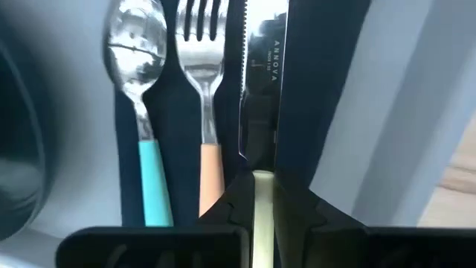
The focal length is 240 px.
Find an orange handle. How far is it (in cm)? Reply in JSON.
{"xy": [212, 182], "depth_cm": 13.2}
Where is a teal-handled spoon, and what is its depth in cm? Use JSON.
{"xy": [136, 27], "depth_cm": 12.5}
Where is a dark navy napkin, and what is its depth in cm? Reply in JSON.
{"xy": [324, 24], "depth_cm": 11.0}
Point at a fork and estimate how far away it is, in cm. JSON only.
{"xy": [201, 53], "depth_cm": 12.0}
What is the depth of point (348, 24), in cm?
10.8
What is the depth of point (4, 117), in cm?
16.8
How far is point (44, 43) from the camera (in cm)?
15.1
